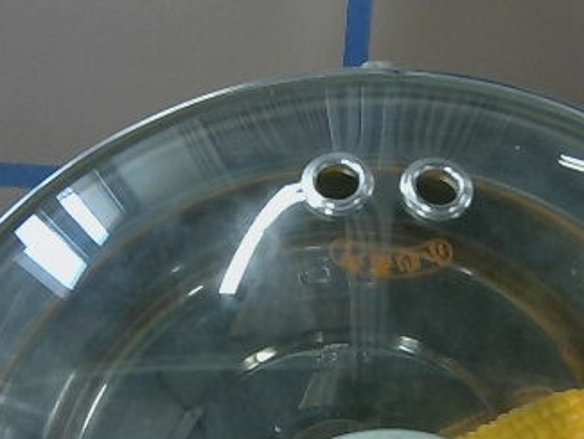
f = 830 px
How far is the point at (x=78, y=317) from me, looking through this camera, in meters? 0.226 m
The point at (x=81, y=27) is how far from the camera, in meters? 0.356 m
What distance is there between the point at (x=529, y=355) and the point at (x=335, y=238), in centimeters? 7.6 cm
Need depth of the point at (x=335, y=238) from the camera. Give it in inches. 9.9 in
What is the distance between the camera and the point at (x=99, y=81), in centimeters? 35.1 cm
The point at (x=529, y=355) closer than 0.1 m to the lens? nope
